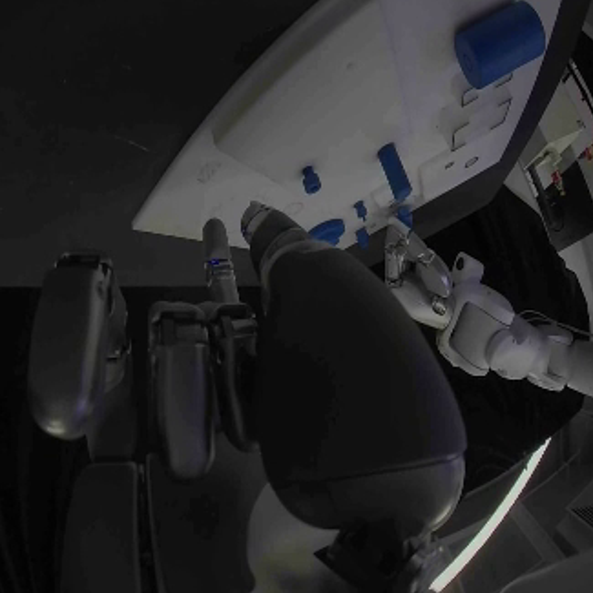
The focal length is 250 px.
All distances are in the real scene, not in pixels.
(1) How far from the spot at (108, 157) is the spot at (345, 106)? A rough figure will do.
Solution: 155 mm
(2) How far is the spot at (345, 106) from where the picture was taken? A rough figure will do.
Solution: Roughly 132 mm.
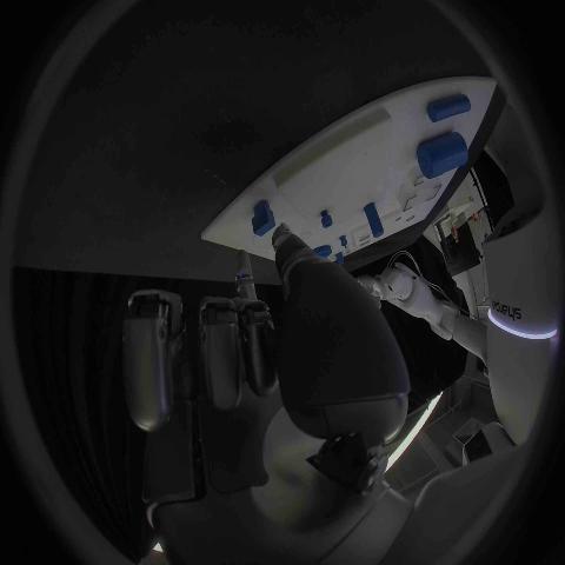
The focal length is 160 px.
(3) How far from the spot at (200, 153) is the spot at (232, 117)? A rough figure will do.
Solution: 35 mm
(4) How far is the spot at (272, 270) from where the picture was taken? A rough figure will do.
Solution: Roughly 390 mm.
